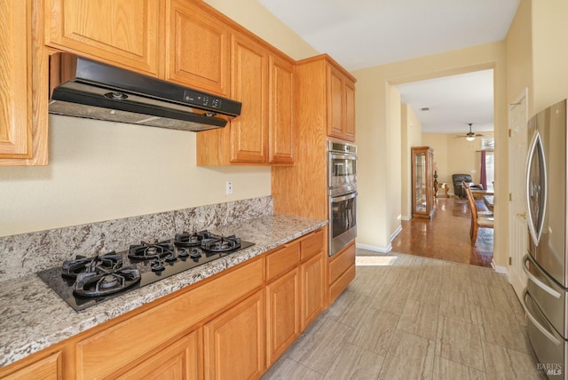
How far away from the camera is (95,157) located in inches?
57.8

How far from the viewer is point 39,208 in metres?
1.28

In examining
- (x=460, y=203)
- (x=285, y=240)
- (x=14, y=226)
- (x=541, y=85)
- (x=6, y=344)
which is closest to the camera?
(x=6, y=344)

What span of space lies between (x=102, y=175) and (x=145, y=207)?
31cm

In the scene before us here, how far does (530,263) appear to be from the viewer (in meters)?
1.88

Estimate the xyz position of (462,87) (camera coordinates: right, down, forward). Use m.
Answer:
(3.50, -2.01, 5.29)

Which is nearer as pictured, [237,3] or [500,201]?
[237,3]

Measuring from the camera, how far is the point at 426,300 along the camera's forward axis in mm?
2793

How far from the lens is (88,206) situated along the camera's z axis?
1.44 m

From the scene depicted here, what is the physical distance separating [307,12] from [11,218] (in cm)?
294

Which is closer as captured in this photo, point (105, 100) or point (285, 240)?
point (105, 100)

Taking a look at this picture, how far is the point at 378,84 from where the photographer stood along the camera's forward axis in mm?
4254

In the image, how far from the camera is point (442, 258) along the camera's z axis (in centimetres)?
400

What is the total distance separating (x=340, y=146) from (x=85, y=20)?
204 cm

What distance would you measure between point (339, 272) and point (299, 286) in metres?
0.79

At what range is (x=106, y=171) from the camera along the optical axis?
4.97 ft

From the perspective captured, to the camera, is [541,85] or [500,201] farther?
[500,201]

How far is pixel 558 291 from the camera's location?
1479 mm

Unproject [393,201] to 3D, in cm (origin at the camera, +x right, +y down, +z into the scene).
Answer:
(225, 25, 553)

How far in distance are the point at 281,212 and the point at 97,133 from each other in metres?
1.69

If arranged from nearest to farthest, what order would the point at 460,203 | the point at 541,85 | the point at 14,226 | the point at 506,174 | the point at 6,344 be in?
1. the point at 6,344
2. the point at 14,226
3. the point at 541,85
4. the point at 506,174
5. the point at 460,203

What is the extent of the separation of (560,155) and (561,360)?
111 centimetres

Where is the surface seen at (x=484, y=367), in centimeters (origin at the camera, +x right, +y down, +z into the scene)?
(138, 122, 186)
